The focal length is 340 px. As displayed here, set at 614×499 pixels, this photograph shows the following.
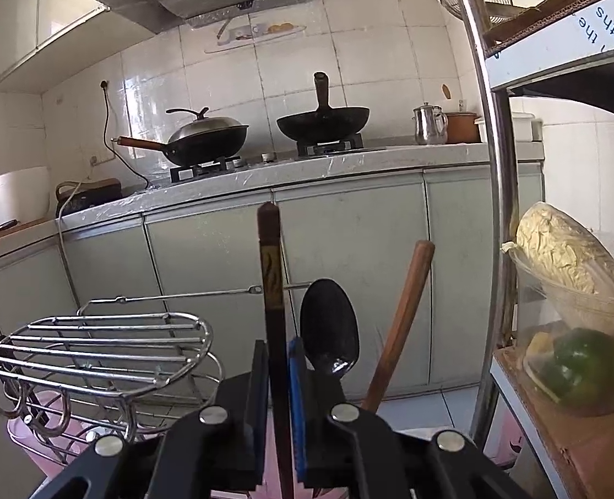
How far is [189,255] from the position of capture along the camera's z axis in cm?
90.7

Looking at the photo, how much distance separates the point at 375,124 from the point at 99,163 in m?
1.293

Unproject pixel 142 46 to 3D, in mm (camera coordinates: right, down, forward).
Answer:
(-746, -971, 1256)

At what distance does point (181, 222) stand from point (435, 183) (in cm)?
67.8

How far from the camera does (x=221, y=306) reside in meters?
0.939

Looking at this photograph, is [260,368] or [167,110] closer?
[260,368]

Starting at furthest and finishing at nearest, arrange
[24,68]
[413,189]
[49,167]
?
[49,167]
[24,68]
[413,189]

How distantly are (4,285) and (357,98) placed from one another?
1405 mm

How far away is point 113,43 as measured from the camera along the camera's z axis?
1.158 metres

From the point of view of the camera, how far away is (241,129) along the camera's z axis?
3.603ft

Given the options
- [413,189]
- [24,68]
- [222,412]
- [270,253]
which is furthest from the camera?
[24,68]

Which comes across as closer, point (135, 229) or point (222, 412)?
point (222, 412)

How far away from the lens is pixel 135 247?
35.95 inches

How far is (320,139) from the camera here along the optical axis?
1047 millimetres

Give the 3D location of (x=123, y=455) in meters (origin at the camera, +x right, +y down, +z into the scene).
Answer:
(-0.041, 0.046, 0.058)

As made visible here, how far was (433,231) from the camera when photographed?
84.1cm

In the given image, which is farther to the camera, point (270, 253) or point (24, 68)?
point (24, 68)

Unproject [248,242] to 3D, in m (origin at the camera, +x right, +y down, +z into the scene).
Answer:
(-0.153, -0.020, 0.884)

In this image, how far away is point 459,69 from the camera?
1173 millimetres

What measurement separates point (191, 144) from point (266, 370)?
106.5 cm

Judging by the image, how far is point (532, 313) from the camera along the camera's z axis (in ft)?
1.075

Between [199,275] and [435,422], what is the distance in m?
0.823

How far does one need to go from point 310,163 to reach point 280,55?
74.5 cm
